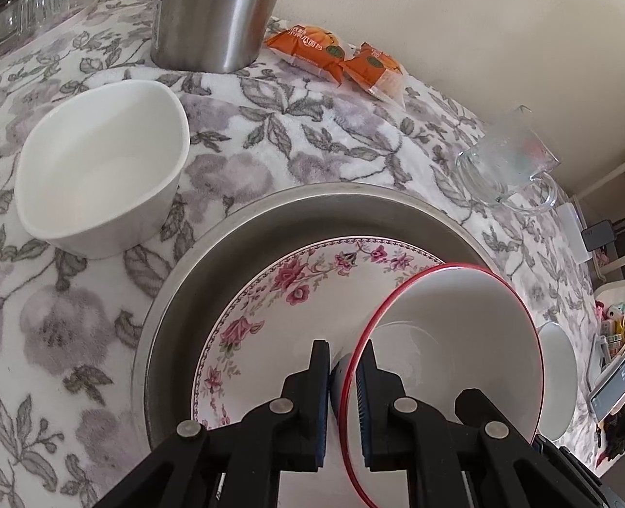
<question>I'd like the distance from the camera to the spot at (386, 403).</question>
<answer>~3 inches</answer>
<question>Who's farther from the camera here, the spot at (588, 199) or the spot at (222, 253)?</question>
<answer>the spot at (588, 199)</answer>
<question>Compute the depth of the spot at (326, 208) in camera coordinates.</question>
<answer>~6 inches</answer>
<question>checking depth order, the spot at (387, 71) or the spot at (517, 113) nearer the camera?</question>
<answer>the spot at (517, 113)</answer>
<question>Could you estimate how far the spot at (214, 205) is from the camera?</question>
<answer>~8 inches</answer>
